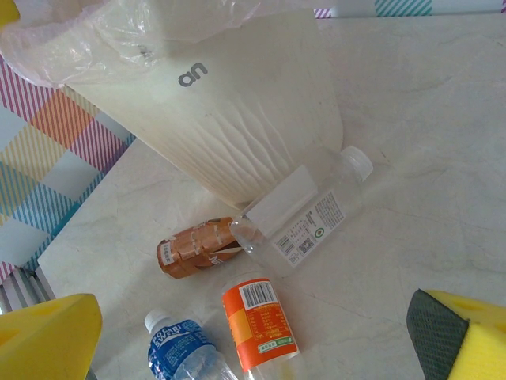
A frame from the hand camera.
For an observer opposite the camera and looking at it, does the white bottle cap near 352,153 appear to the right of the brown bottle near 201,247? no
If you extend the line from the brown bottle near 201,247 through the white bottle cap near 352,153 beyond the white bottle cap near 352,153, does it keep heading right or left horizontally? right
